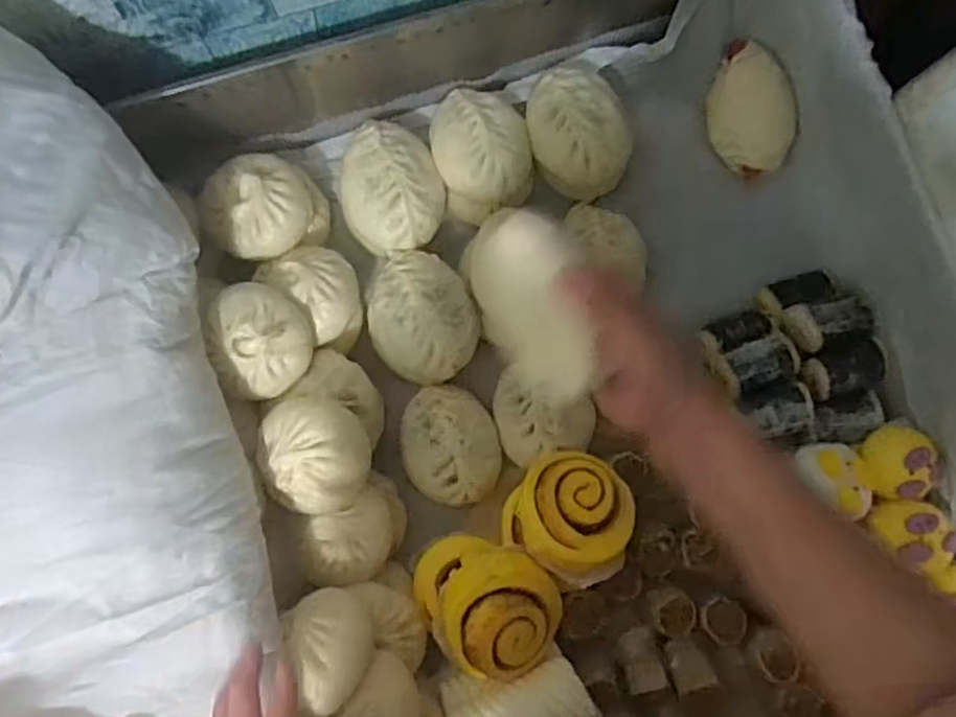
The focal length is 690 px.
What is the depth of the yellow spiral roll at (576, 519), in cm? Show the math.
Endpoints: (511, 491), (622, 567)
Real span ≈ 11.4 cm
Span in the image = √((622 − 511)² + (567 − 491)²) = 135 px
Depth = focal length × real span / span in the image = 690 × 11.4 / 135 = 58.3 cm
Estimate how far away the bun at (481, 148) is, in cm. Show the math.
Endpoints: (475, 90), (475, 225)
Real span ≈ 12.6 cm
Span in the image = 225 − 90 = 135 px
Depth = focal length × real span / span in the image = 690 × 12.6 / 135 = 64.4 cm
